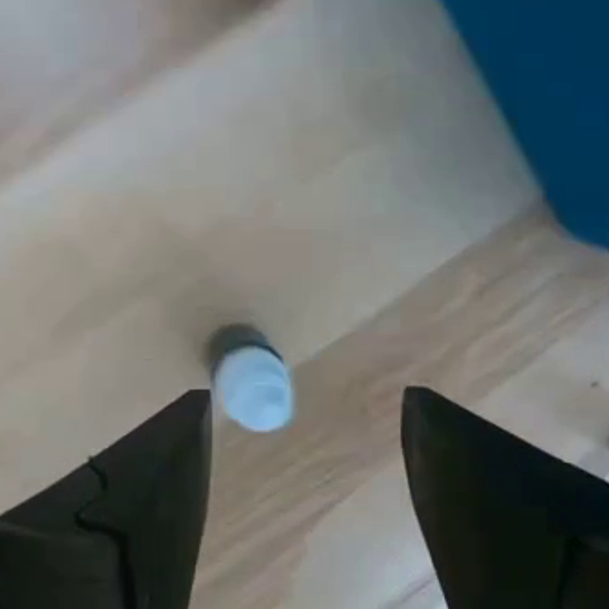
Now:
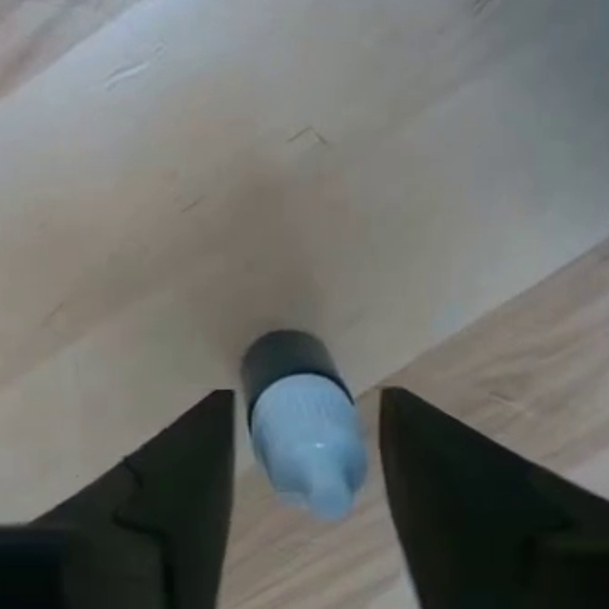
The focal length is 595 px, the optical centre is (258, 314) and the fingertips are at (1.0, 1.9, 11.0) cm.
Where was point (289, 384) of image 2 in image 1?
[243, 350]
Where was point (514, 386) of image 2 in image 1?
[401, 362]
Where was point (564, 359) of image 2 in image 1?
[433, 342]
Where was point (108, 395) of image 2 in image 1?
[106, 377]
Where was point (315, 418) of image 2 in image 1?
[257, 371]
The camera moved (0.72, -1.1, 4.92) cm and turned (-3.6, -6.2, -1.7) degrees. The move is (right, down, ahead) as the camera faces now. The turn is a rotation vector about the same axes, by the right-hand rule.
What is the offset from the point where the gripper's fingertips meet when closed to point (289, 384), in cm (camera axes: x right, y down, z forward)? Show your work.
Match in image 1: (243, 350)
Lens distortion: small
Without the rotation = (243, 350) rotated by (3.6, 6.2, 1.7) degrees = (307, 313)
Parallax in y = 313 - 384 = -71 px
Pixels from centre = 313 - 314 = -1 px
Depth = (focal length · move down - pixels from centre · move ahead) / parallax = (595 · (-1.1) - (-1) · 4.92) / (-71) = (-654.5 - (-4.92)) / (-71) = -649.58 / (-71) = 9.1 cm
Right of the camera = (x - centre x) · depth / focal length = (289 - 258) · 9.1 / 595 = 0.5 cm
Down from the camera = (y - centre y) · depth / focal length = (384 - 314) · 9.1 / 595 = 1.1 cm
Offset = (right, down, depth) - fingertips = (0.5, 1.1, 9.1) - (1.0, 1.9, 11.0) = (-0.5, -0.8, -1.9) cm
Between the fingers? maybe
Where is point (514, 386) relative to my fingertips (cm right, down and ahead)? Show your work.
Match in image 1: (401, 362)
Lens distortion: small
Without the rotation = (401, 362) rotated by (3.6, 6.2, 1.7) degrees = (470, 331)
Parallax in y = 331 - 386 = -55 px
Pixels from centre = 331 - 314 = 17 px
Depth = (focal length · move down - pixels from centre · move ahead) / parallax = (595 · (-1.1) - 17 · 4.92) / (-55) = (-654.5 - 83.64) / (-55) = -738.14 / (-55) = 13.4 cm
Right of the camera = (x - centre x) · depth / focal length = (514 - 258) · 13.4 / 595 = 5.8 cm
Down from the camera = (y - centre y) · depth / focal length = (386 - 314) · 13.4 / 595 = 1.6 cm
Offset = (right, down, depth) - fingertips = (5.8, 1.6, 13.4) - (1.0, 1.9, 11.0) = (4.8, -0.3, 2.4) cm
Between the fingers? no
